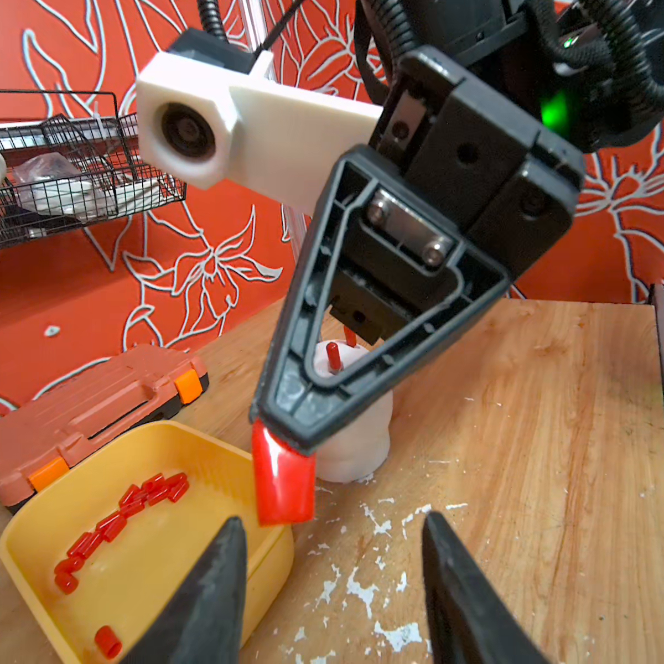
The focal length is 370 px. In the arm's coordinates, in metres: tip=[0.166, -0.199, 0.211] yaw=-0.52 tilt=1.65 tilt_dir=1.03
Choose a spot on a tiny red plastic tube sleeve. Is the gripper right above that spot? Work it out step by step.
Tiny red plastic tube sleeve: at (106, 639)
Going straight down, the gripper lands at: (329, 531)
Offset right in the picture ≈ -0.211 m
Offset up in the picture ≈ 0.106 m (as if seen from straight overhead; perspective puts the point's pixel below the landing spot)
Picture right, in the arm's axes = (cos(yaw), sin(yaw)) = (cos(-0.52), sin(-0.52)) = (0.868, -0.497)
Picture up, in the arm's axes = (-sin(yaw), cos(yaw)) = (0.497, 0.868)
Move = offset right · picture right + offset up · picture up = -0.211 · (0.868, -0.497) + 0.106 · (0.497, 0.868) = (-0.130, 0.197) m
New position = tip + move = (0.166, -0.199) + (-0.130, 0.197) = (0.036, -0.002) m
Length of the move = √((-0.130)² + 0.197²) = 0.236 m
Lined up (within 0.02 m)? 0.236 ≥ 0.02, so no
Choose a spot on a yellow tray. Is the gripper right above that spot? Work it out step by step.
Yellow tray: at (131, 575)
Going straight down, the gripper lands at: (329, 531)
Offset right in the picture ≈ -0.219 m
Offset up in the picture ≈ 0.157 m (as if seen from straight overhead; perspective puts the point's pixel below the landing spot)
Picture right, in the arm's axes = (cos(yaw), sin(yaw)) = (cos(-0.52), sin(-0.52)) = (0.868, -0.497)
Picture up, in the arm's axes = (-sin(yaw), cos(yaw)) = (0.497, 0.868)
Move = offset right · picture right + offset up · picture up = -0.219 · (0.868, -0.497) + 0.157 · (0.497, 0.868) = (-0.112, 0.245) m
New position = tip + move = (0.166, -0.199) + (-0.112, 0.245) = (0.054, 0.046) m
Length of the move = √((-0.112)² + 0.245²) = 0.269 m
Lined up (within 0.02 m)? 0.269 ≥ 0.02, so no
